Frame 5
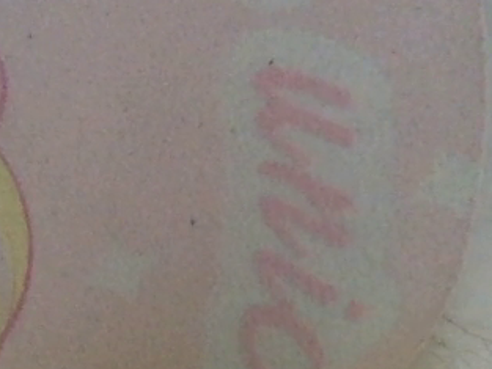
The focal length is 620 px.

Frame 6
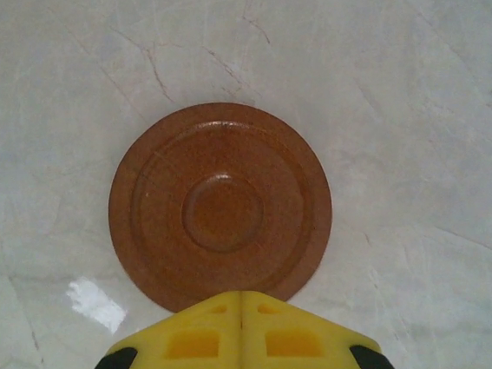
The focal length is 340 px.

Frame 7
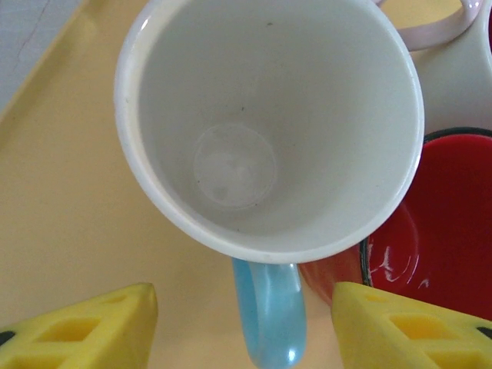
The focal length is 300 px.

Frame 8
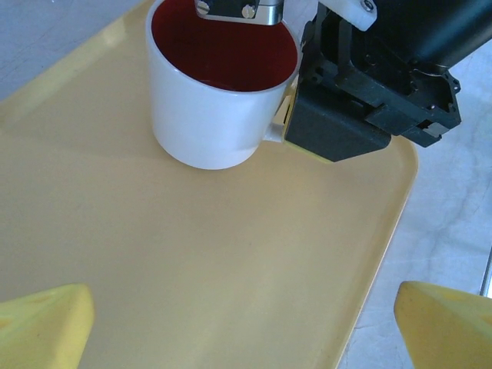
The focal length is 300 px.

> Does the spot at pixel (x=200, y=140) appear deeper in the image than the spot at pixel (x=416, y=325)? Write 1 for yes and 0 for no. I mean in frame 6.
0
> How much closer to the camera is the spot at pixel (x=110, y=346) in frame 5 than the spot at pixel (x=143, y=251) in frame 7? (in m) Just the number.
0.075
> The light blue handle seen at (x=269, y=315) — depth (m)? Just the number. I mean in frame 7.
0.081
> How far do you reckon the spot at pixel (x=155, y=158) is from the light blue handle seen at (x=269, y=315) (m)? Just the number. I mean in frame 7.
0.052
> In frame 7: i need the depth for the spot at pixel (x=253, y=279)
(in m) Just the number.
0.085
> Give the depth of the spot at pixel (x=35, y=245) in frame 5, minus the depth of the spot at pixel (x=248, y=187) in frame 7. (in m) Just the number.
-0.085
